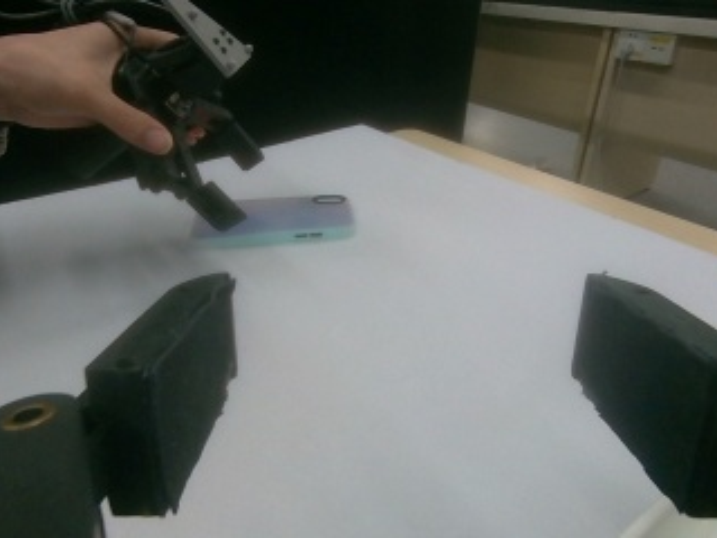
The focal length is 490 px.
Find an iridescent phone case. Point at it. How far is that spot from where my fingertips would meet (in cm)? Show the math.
Where the fingertips would meet: pixel (401, 298), depth ≈ 11.2 cm
Iridescent phone case: pixel (281, 220), depth ≈ 44.9 cm
Ahead = object depth - fingertip depth = 44.9 - 11.2 = 33.7 cm
Right of the fingertips ≈ -8.4 cm
Down from the fingertips ≈ -5.1 cm
Straight-line distance = sqrt(ahead^2 + right^2 + down^2) = sqrt(33.7^2 + (-8.4)^2 + (-5.1)^2) = 35.1 cm
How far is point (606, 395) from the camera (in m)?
0.089
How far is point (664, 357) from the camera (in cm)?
7.5
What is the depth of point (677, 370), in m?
0.072
